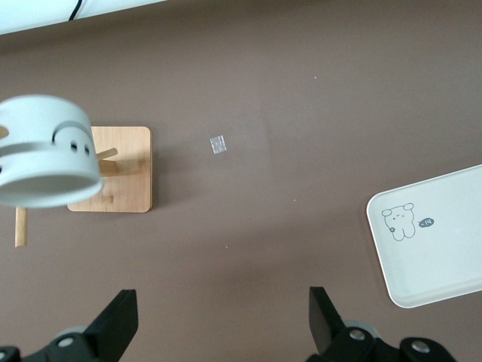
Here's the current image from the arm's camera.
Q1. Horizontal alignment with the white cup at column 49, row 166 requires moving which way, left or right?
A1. left

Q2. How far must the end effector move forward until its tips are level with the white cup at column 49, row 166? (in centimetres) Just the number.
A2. 10.3

